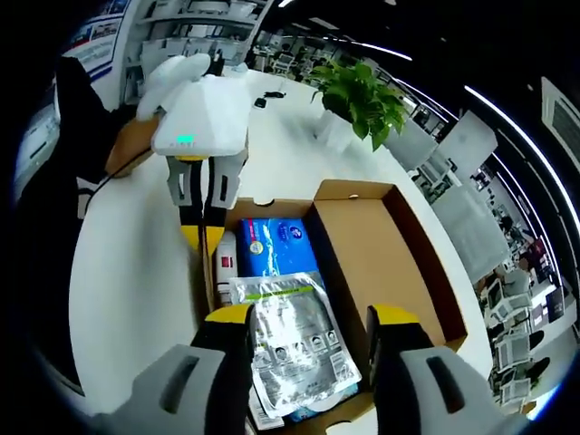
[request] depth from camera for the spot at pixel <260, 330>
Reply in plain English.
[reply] Looking through the camera, the spot at pixel <260, 330> is about 171mm away.
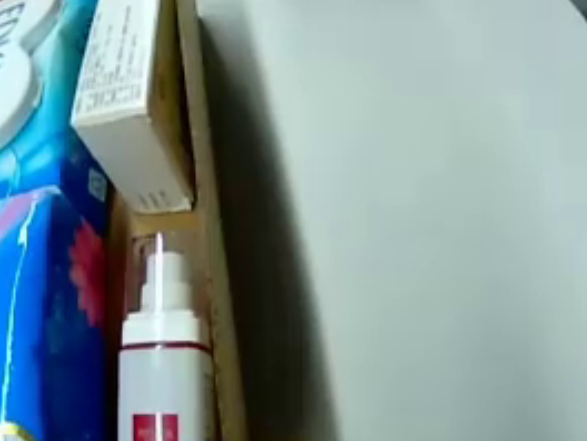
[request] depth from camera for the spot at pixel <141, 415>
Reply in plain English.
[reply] Looking through the camera, the spot at pixel <141, 415> is about 128mm away.
